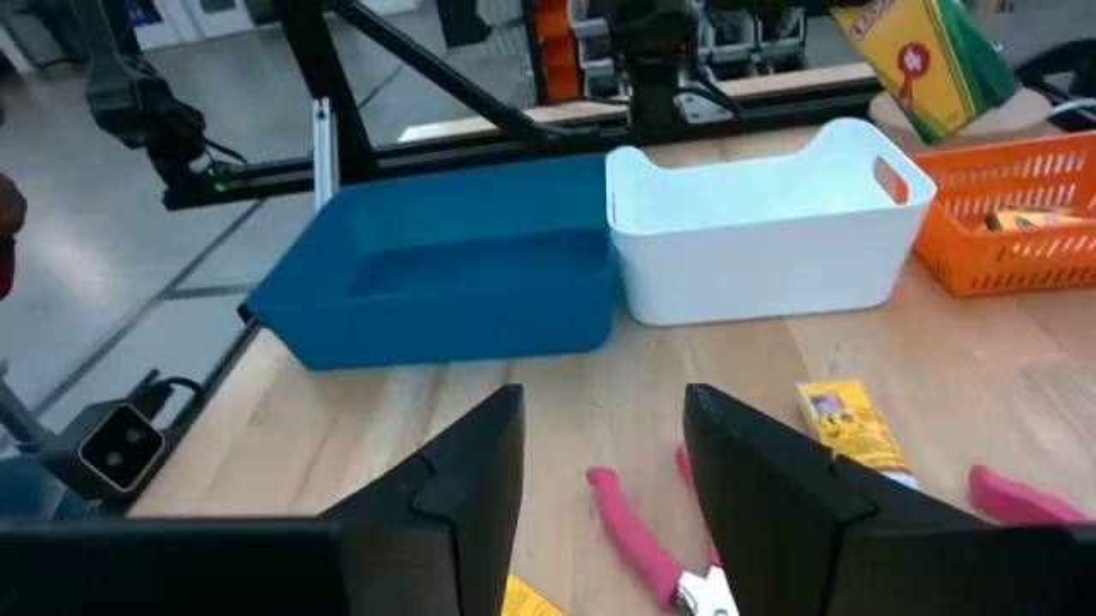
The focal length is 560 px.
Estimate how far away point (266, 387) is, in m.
0.41
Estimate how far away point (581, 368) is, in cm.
37.0
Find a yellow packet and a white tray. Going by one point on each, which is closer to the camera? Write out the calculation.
Yellow packet: at (843, 416), depth ≈ 28.5 cm
White tray: at (766, 236), depth ≈ 33.3 cm
Comparison: 28.5 < 33.3
Closer to the camera: yellow packet
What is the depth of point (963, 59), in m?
0.23
